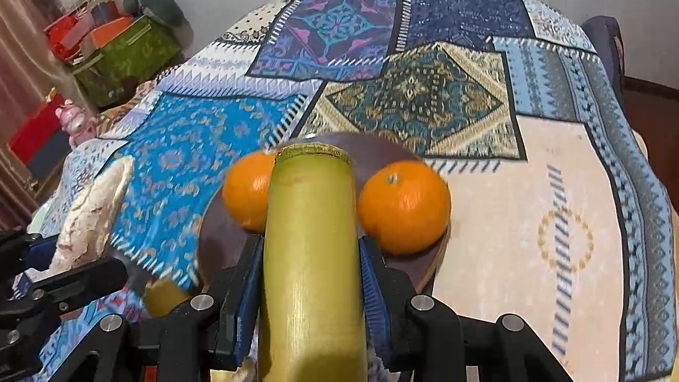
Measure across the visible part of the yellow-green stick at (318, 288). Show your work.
Real size ~ 3.2 cm
Edges: (263, 290), (361, 288)
Size in the image = sqrt((361 - 263)**2 + (290 - 288)**2) = 98 px
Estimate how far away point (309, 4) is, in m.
0.496
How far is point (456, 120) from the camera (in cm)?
29.1
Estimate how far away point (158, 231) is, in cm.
28.0
